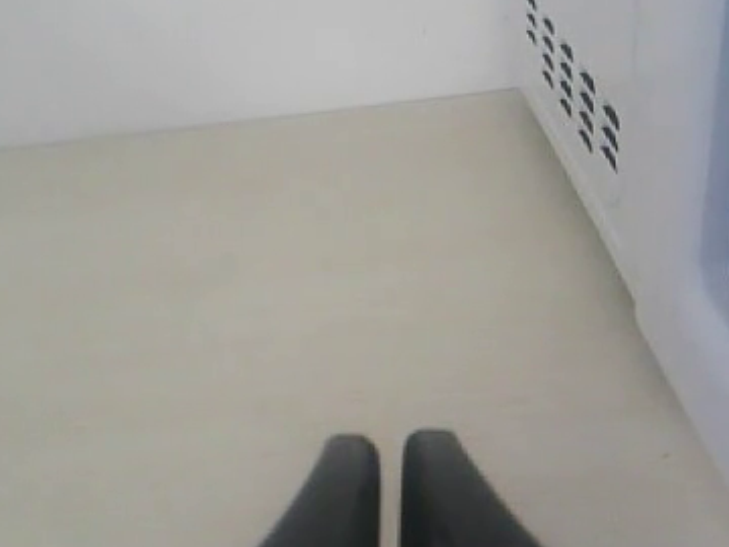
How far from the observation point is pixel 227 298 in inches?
19.30

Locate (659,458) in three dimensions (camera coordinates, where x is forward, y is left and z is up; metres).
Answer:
(0.374, -0.111, -0.070)

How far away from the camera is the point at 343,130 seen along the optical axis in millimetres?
638

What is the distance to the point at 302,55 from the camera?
0.627 metres

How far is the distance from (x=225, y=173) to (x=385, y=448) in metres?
0.507

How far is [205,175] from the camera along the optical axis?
1.978ft

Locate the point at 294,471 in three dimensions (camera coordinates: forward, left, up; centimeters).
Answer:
(38.7, 2.7, -7.6)

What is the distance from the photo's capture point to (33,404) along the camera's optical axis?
0.436 m

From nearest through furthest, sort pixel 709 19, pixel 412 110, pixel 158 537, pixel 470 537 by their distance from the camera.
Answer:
pixel 470 537 → pixel 709 19 → pixel 158 537 → pixel 412 110

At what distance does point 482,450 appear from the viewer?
0.387 metres

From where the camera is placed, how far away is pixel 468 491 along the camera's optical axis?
0.100 m

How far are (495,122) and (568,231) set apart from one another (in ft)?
0.459

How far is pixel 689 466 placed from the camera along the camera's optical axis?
0.369 meters

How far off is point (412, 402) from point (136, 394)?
120mm

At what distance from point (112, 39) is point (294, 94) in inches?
4.53

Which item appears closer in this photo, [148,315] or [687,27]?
[687,27]

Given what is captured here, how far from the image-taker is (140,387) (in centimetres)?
43.8

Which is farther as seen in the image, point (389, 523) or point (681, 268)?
point (681, 268)

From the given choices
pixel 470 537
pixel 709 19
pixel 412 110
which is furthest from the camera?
pixel 412 110

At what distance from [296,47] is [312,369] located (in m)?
0.262

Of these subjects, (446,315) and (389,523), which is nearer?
(389,523)

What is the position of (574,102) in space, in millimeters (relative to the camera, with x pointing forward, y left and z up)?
(502, -106, 87)

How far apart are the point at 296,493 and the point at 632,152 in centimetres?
19.4
